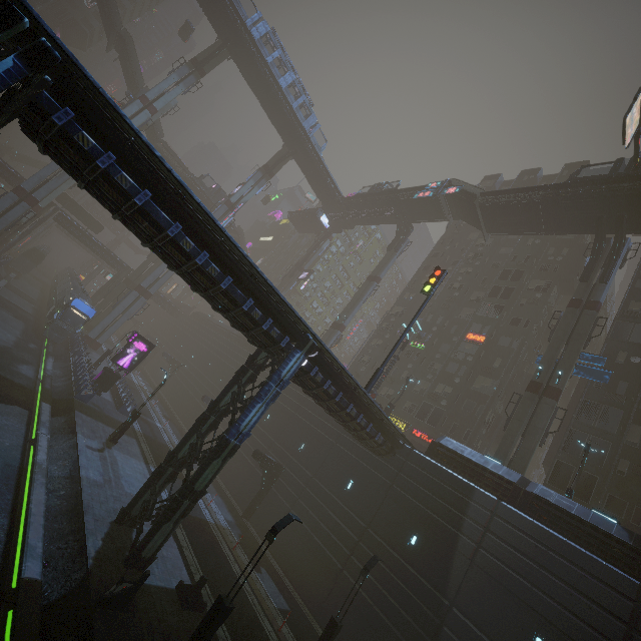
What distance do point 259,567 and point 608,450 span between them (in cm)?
2727

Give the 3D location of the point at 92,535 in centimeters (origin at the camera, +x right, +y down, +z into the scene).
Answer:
(-926, 874, 1303)

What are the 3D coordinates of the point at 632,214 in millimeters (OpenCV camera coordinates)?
(26192, -8871, 26906)

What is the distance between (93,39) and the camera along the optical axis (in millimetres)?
73188

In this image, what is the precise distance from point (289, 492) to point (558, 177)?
5568 centimetres

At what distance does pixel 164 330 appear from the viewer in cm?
6562

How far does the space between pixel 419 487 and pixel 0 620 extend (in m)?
19.8

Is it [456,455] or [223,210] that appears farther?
[223,210]

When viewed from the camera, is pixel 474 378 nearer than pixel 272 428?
No

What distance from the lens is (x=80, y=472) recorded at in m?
16.3

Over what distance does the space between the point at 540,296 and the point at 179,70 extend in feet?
176

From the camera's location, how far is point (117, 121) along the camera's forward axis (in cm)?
1003

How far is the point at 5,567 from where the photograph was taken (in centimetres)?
1066

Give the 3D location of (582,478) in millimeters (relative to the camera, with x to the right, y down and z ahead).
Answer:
(20174, 12151, 24688)

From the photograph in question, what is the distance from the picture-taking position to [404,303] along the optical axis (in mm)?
47500

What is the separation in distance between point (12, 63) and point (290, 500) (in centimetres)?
2765

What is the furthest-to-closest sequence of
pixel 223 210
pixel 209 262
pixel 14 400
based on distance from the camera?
1. pixel 223 210
2. pixel 14 400
3. pixel 209 262

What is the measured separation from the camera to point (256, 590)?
58.6ft

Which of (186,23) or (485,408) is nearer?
(485,408)

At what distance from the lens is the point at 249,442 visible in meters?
32.0

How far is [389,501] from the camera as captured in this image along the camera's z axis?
71.4 ft

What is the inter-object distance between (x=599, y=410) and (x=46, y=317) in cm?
5658

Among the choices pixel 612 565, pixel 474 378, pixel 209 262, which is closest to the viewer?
pixel 209 262
